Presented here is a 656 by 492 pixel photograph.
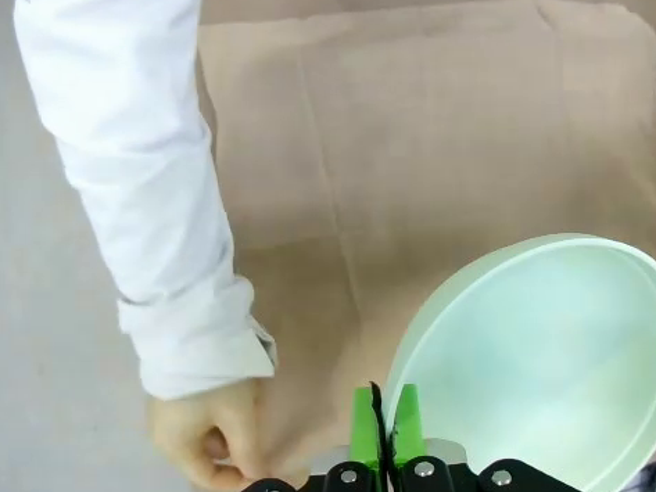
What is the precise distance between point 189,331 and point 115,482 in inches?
51.75

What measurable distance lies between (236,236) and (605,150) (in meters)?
0.362

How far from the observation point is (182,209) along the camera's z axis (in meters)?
0.297

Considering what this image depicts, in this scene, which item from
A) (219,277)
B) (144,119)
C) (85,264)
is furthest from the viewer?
(85,264)

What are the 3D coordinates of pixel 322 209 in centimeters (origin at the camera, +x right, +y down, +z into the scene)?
(-0.5, -3.1, 43.3)

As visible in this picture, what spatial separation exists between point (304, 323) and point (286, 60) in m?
0.233

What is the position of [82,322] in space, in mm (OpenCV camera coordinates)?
(-666, 208, 1246)

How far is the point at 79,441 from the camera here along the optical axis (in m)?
1.291

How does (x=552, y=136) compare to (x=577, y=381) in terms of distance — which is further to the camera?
(x=552, y=136)

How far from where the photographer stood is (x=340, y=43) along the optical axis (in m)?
0.421

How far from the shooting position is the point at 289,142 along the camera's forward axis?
426 millimetres

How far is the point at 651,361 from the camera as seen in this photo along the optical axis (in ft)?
0.514

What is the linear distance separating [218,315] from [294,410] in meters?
0.177

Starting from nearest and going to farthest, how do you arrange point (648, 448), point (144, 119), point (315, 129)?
point (648, 448) → point (144, 119) → point (315, 129)

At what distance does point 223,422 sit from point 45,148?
116.0 centimetres

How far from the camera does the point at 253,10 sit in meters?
0.418

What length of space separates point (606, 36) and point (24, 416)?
1.650 meters

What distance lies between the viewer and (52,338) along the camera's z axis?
4.107 ft

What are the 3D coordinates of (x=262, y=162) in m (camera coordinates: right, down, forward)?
(-0.057, -0.071, 0.428)

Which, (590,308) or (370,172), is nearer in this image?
(590,308)

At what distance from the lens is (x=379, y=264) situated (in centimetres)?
43.9

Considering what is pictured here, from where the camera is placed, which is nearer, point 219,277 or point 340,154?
point 219,277

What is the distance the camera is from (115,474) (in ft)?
4.291
